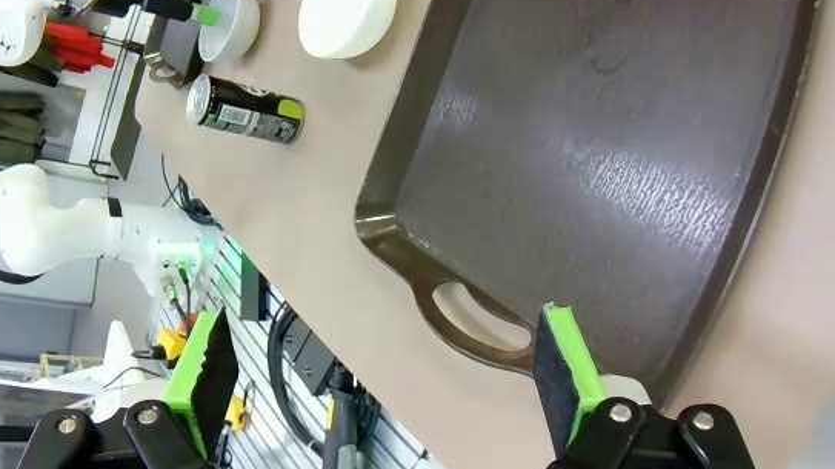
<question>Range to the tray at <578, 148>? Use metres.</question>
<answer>0.339 metres</answer>
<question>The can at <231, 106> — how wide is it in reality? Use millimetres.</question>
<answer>47 millimetres</answer>
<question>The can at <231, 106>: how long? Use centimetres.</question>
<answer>12.1 centimetres</answer>
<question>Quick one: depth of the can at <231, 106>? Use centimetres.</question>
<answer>53.2 centimetres</answer>
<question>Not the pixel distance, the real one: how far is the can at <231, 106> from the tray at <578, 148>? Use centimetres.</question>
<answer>33.5 centimetres</answer>
